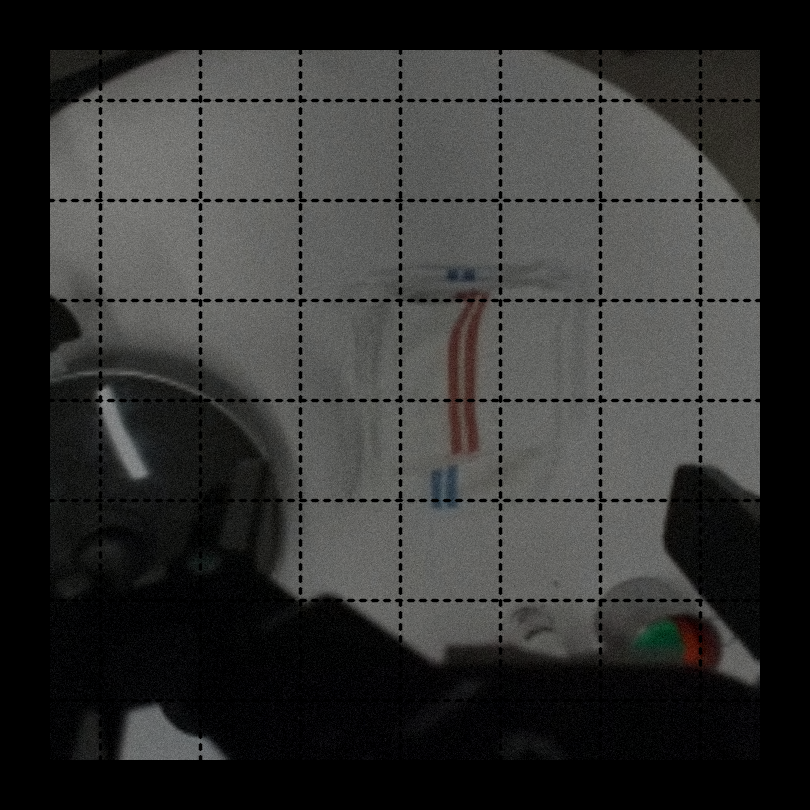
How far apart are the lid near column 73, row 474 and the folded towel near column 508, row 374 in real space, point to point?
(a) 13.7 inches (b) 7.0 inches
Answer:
a
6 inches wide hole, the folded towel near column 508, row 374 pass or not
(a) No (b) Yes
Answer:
a
